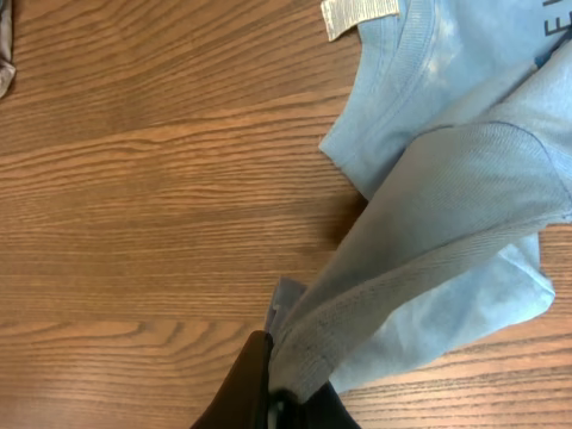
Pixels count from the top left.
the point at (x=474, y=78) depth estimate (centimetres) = 24
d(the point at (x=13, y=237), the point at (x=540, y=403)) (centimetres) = 45
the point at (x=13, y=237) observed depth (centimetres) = 36
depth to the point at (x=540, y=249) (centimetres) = 24
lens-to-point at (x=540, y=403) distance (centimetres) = 25
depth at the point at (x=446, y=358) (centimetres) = 27
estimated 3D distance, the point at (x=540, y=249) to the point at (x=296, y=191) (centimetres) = 16
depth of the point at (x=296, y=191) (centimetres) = 28
